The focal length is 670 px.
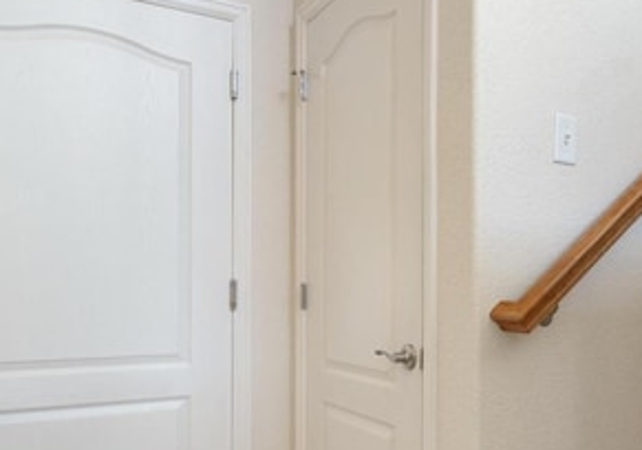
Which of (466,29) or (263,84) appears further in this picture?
(263,84)

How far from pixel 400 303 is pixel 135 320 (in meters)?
0.94

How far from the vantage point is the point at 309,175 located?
7.77 feet

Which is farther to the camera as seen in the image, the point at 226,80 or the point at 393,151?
the point at 226,80

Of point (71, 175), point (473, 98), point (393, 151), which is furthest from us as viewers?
point (71, 175)

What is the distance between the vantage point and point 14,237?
7.04 ft

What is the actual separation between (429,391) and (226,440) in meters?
0.99

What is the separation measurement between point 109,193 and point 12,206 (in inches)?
10.5

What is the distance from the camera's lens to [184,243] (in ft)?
7.66

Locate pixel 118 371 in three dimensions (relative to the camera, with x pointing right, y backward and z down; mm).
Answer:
(-631, -2201, 475)

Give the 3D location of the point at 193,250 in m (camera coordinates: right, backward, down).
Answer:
(-0.41, -2.34, 0.10)

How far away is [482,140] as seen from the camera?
149 centimetres

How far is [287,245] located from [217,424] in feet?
2.20

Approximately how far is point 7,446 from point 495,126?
5.48 feet

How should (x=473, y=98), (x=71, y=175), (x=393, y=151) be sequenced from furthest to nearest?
(x=71, y=175), (x=393, y=151), (x=473, y=98)

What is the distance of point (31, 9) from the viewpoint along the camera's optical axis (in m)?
2.25

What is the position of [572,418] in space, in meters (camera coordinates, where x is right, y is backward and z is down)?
(0.61, -1.51, 0.46)

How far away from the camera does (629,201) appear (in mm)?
1526

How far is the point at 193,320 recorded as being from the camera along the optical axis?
231cm

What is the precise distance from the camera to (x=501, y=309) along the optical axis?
140cm

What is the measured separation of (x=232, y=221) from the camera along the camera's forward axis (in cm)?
241

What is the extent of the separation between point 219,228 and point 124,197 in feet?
1.01

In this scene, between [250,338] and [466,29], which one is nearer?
[466,29]
